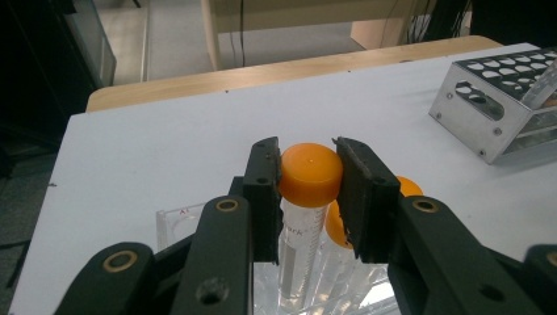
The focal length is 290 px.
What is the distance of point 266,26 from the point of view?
4.852ft

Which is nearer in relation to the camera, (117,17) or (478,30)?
(478,30)

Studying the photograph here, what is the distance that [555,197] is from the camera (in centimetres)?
27.8

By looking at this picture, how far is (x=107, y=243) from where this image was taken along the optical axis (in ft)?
0.76

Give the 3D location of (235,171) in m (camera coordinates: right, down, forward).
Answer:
(-0.042, 0.015, 0.295)

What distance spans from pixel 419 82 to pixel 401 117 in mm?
108

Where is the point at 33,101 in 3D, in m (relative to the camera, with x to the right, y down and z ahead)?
(-0.945, -0.214, 1.096)

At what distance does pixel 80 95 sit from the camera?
1236mm

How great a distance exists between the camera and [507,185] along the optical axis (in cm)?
28.7

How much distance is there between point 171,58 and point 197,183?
1.97 m

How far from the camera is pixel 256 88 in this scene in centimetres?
41.4

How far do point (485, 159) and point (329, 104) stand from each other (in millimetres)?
192

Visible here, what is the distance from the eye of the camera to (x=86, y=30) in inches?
52.30

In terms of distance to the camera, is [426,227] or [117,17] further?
[117,17]

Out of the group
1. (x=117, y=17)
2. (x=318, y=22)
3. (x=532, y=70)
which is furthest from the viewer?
(x=117, y=17)

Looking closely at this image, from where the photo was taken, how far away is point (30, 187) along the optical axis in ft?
3.69

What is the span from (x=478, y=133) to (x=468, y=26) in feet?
4.70

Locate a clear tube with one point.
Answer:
[310,172]

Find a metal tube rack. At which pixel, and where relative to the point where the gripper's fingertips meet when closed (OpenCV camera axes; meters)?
[506,99], offset (0.215, -0.063, 0.165)

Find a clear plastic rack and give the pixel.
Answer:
[174,219]
